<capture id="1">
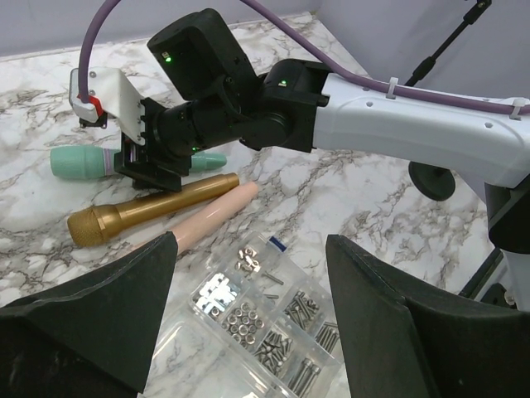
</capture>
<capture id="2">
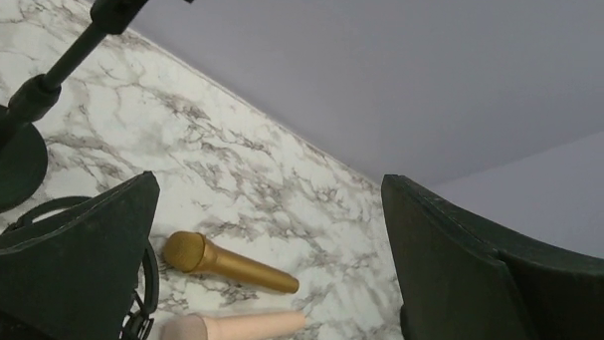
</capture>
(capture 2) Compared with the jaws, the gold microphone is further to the left in the image.
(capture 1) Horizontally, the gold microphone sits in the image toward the left.
